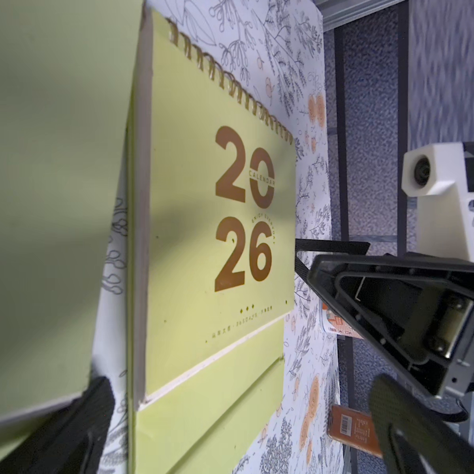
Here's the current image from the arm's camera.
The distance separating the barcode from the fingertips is 389 mm.
